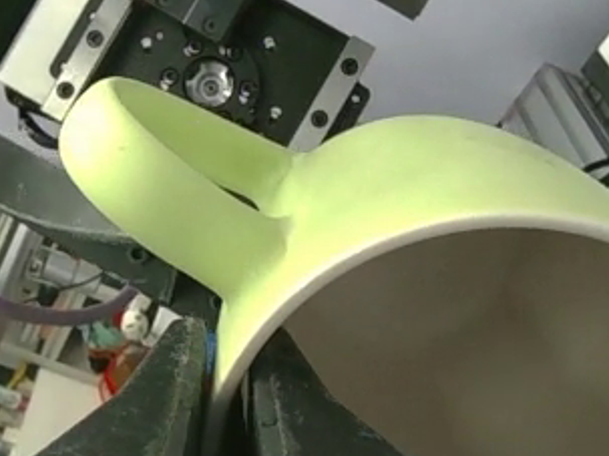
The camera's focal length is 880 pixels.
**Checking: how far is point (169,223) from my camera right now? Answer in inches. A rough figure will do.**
5

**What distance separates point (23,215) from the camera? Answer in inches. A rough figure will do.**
10

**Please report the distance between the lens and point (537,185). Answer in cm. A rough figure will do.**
12

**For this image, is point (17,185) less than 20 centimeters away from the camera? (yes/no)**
No

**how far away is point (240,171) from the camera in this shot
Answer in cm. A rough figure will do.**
15

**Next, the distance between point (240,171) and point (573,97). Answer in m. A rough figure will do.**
0.63

